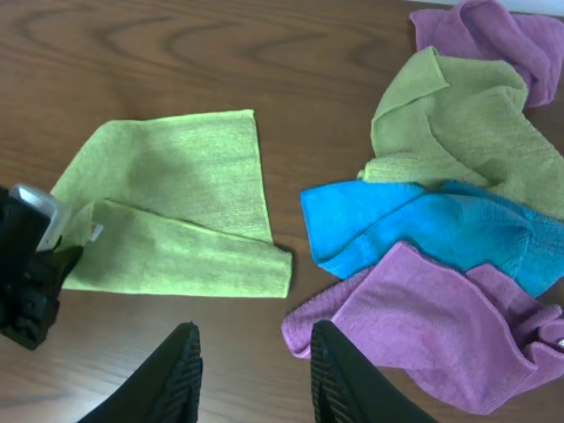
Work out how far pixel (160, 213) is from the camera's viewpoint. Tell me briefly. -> It's 430 mm away.
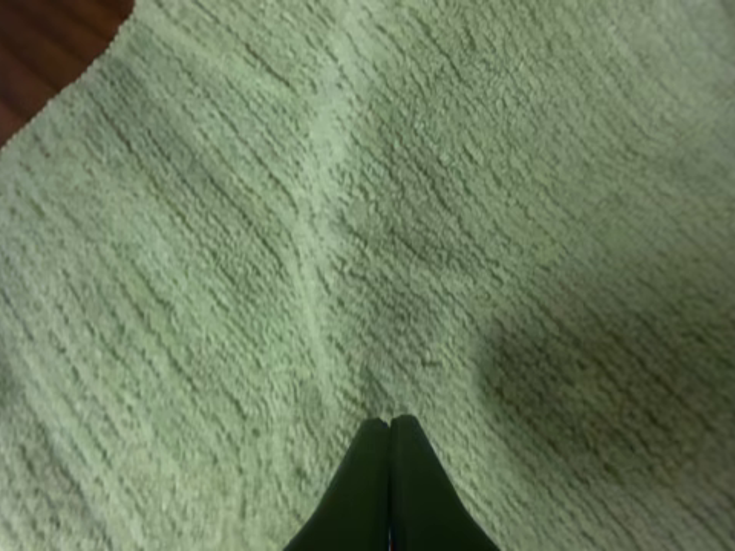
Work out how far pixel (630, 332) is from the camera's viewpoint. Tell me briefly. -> It's 122 mm away.
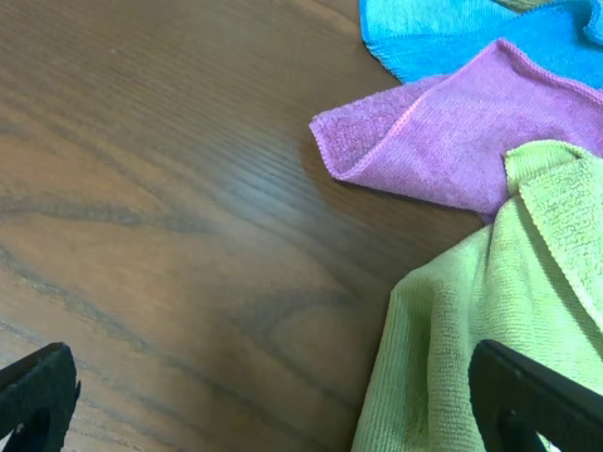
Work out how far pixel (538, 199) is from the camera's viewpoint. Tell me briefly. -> It's 217 mm away.
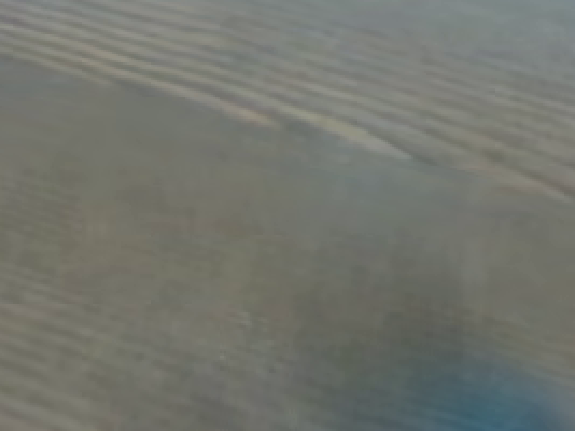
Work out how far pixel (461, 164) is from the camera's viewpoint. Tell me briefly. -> It's 308 mm away.
